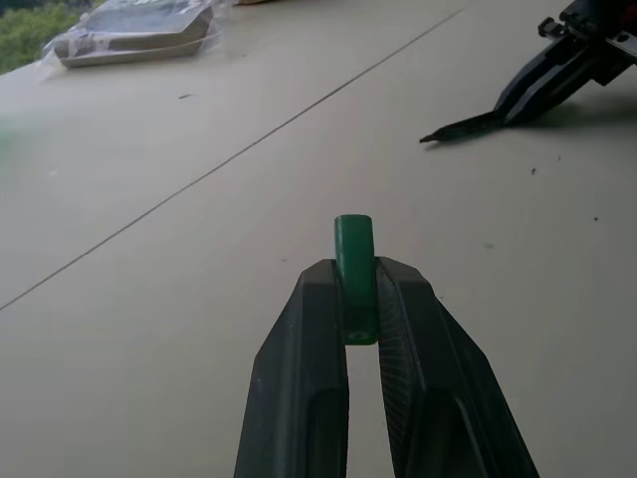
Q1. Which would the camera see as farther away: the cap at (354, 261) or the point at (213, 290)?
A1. The point at (213, 290).

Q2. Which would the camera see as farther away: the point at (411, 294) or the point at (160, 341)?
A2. The point at (160, 341).

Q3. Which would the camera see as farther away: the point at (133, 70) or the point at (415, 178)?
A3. The point at (133, 70).

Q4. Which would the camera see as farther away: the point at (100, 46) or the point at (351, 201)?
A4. The point at (100, 46).

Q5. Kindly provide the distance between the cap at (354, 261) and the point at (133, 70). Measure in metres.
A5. Around 0.449 m.

